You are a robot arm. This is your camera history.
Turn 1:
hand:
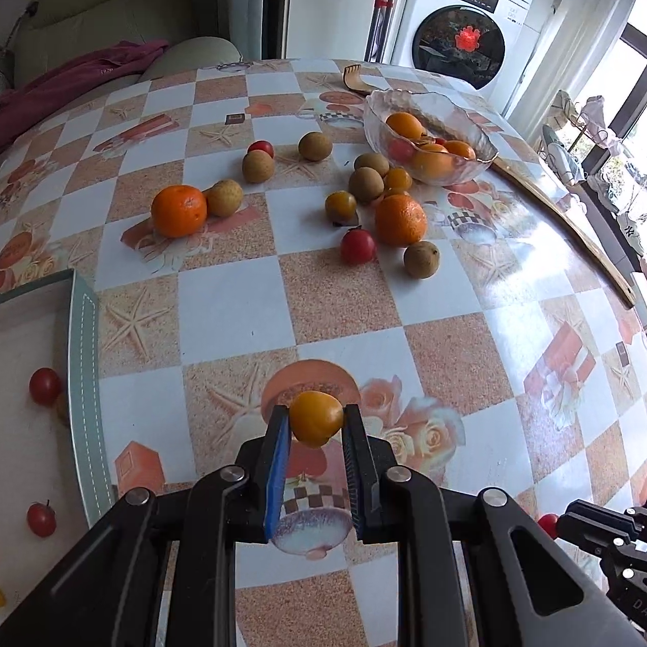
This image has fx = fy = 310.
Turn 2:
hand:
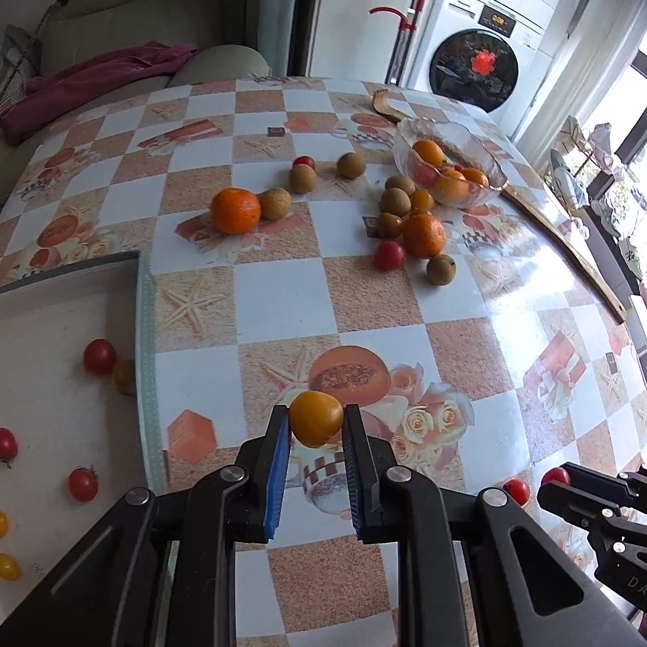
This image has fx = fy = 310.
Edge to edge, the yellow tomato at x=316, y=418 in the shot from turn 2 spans 0.021 metres.
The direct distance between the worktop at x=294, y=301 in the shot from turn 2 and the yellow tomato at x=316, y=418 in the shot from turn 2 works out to 0.117 metres.
